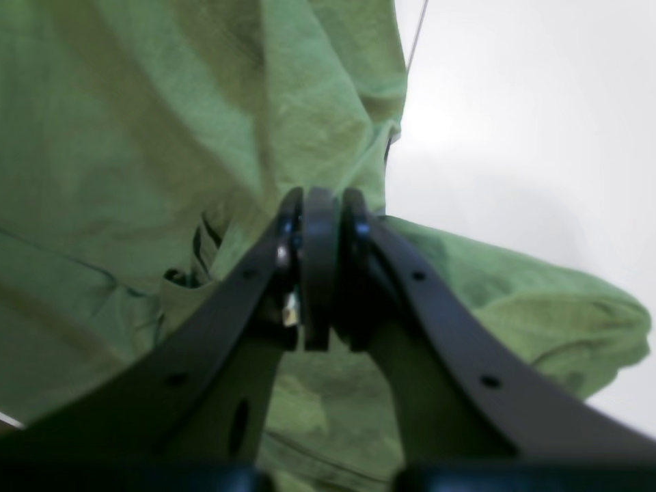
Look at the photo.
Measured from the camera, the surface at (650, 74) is 16.1 centimetres away.
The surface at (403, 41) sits 17.7 centimetres from the camera.
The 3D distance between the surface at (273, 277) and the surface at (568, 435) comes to 5.9 centimetres.
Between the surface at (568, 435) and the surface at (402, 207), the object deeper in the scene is the surface at (402, 207).
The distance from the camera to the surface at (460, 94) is 17.7 centimetres.
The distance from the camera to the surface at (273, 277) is 8.4 centimetres.
